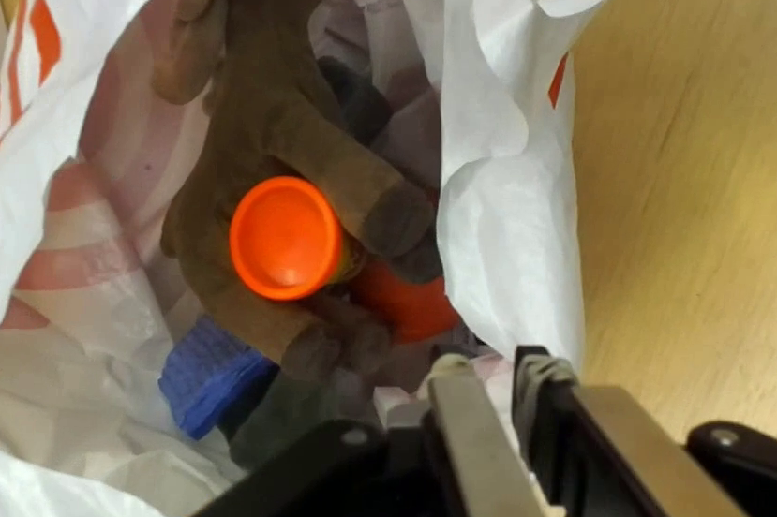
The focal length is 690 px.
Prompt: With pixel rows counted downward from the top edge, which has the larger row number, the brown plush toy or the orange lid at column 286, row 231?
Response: The orange lid

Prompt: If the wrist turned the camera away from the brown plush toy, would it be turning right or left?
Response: Right

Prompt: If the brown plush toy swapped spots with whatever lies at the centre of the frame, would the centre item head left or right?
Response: Left

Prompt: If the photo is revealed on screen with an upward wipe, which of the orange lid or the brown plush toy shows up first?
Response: The orange lid

